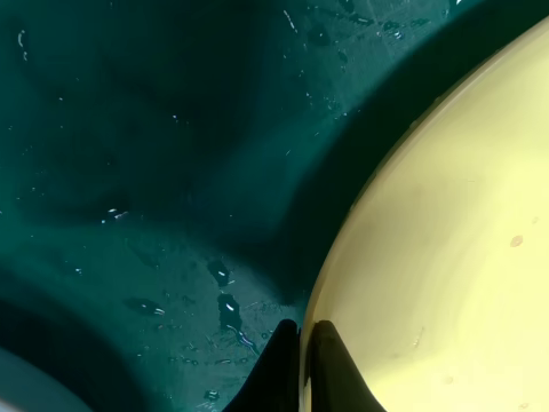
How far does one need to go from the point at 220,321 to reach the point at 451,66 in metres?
0.088

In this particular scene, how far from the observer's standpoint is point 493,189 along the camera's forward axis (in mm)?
90

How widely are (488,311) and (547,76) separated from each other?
0.067 metres

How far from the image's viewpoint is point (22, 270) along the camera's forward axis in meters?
0.097

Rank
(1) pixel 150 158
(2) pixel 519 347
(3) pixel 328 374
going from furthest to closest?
(2) pixel 519 347, (1) pixel 150 158, (3) pixel 328 374

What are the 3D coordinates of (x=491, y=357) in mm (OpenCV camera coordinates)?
(70, 49, 114)

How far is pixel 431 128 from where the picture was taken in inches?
3.27

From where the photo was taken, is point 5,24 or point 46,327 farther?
point 46,327

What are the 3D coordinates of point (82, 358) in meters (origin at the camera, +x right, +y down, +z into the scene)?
(-0.055, 0.044, 0.111)

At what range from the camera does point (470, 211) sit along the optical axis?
92 mm

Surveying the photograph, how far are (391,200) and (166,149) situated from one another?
0.054 meters

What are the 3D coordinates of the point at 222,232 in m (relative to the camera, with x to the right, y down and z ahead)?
(-0.013, 0.007, 0.094)

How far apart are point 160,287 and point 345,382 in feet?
0.189

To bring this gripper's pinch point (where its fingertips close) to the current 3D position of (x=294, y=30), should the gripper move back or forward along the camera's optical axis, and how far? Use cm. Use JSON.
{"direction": "back", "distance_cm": 2.0}

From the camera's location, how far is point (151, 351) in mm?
111

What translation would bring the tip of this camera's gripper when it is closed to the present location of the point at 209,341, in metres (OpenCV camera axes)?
(-0.026, 0.005, 0.015)

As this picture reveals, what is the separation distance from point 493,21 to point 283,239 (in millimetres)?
69

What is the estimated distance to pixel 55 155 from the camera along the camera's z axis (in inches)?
3.32

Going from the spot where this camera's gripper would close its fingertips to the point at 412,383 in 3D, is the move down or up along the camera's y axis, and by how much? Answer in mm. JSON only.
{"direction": "down", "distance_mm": 23}

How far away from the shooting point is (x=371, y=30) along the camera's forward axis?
0.075 m

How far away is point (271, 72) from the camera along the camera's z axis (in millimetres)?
78

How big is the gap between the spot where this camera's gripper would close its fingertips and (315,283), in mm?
15

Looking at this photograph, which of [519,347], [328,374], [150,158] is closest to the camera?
[328,374]

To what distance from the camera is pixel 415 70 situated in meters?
0.078

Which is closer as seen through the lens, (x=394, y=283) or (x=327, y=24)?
(x=327, y=24)
